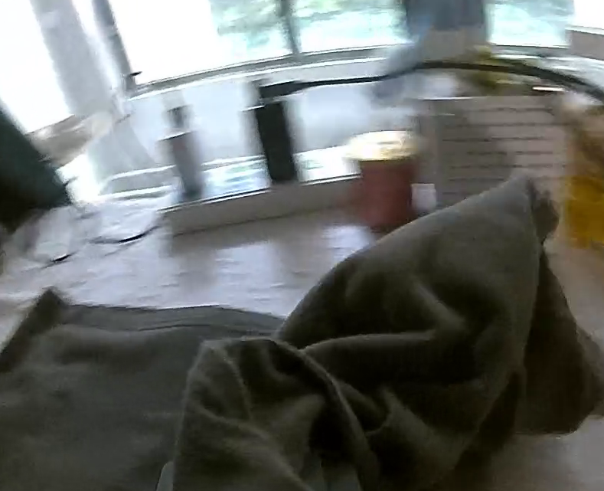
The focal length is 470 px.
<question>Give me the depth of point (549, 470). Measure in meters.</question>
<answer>Around 0.169 m</answer>
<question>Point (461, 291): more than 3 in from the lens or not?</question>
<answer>Yes</answer>
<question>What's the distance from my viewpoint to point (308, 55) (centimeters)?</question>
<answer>Around 177.4 cm</answer>
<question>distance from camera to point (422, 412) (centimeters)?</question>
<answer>Around 11.8 cm</answer>
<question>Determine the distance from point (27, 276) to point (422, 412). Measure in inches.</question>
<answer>Around 15.8 in</answer>
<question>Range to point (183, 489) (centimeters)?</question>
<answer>Around 7.2 cm</answer>
